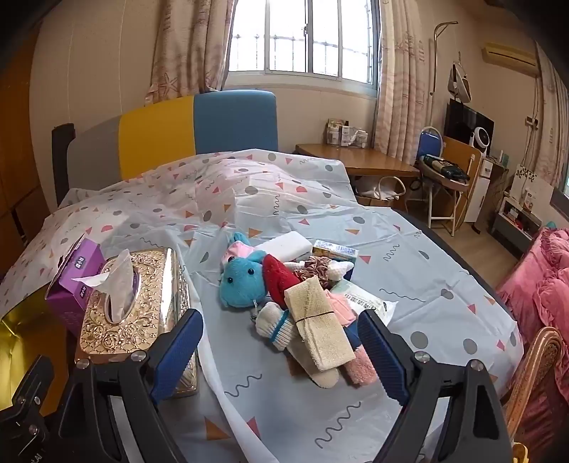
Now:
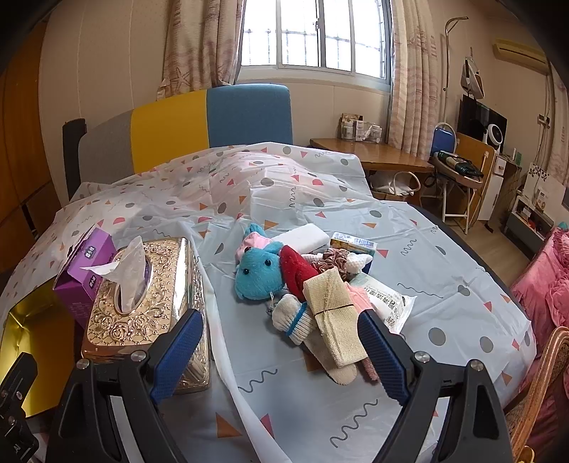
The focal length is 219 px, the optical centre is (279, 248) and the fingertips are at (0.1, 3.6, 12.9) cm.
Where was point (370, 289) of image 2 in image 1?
[351, 295]
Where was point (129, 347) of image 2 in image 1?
[121, 355]
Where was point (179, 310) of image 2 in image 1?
[166, 319]
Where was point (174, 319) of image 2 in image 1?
[161, 328]
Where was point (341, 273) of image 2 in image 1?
[322, 281]
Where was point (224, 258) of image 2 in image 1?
[209, 267]
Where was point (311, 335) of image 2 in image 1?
[294, 341]
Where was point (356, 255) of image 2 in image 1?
[337, 262]
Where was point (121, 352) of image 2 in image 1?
[112, 360]
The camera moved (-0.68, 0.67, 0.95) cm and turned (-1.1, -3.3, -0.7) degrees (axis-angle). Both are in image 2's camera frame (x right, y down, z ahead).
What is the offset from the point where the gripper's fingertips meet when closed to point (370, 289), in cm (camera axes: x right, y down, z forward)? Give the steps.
In image 1: (351, 295)
Lens distortion: small
Corrected for the turn = (351, 295) rotated by (1.1, 3.3, 0.7) degrees = (364, 293)
Parallax in x = 364 - 370 = -6 px, too small to triangulate
Estimated depth ≈ 27.8 cm
Right of the camera ≈ 12.4 cm
Down from the camera ≈ 5.5 cm
Offset = (right, down, depth) - fingertips = (12.4, 5.5, 27.8) - (0.1, 3.6, 12.9) = (12.3, 1.9, 14.9) cm
Would the fingertips close on that exact spot? no
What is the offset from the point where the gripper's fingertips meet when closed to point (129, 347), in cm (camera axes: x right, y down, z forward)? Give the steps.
In image 1: (121, 355)
Lens distortion: too large to triangulate
Estimated depth ≈ 13.8 cm
Right of the camera ≈ -12.6 cm
Down from the camera ≈ 8.3 cm
Offset = (right, down, depth) - fingertips = (-12.6, 8.3, 13.8) - (0.1, 3.6, 12.9) = (-12.7, 4.7, 0.9) cm
Would the fingertips close on that exact spot? no
